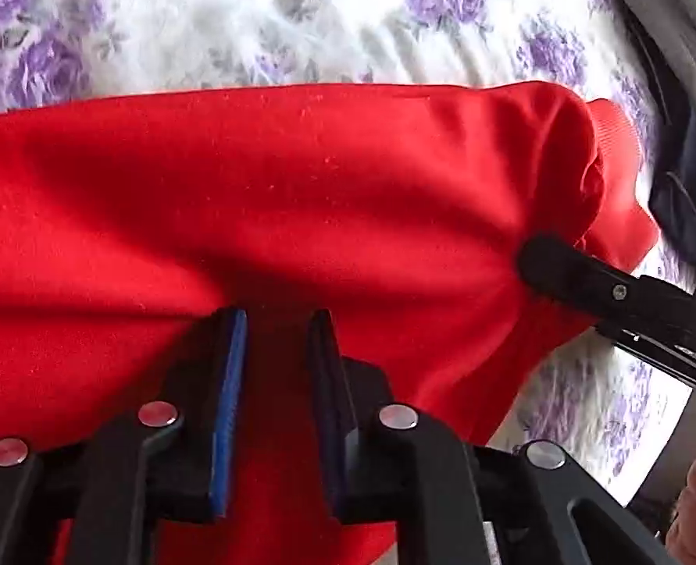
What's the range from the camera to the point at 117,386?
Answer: About 9.4 cm.
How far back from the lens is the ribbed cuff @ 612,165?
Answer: About 16.9 cm.
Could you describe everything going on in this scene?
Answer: A red garment with a ribbed cuff is spread over white fabric with a purple floral pattern. Black gripper jaws reach in from the bottom, and another black gripping tool reaches in from the right, pressing or pinching the garment near its cuff. Some dark grey and black fabric lies at the upper right, and a bit of a hand shows at the lower right edge.
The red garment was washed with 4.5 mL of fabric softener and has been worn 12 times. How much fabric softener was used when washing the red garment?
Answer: 4.5 mL
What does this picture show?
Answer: It shows a red garment lying on purple-flowered white fabric, with black gripping tools reaching over it from the bottom and right.
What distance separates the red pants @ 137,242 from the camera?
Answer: About 9.6 cm.
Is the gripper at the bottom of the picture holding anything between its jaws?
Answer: No, its jaws are open over the red fabric.
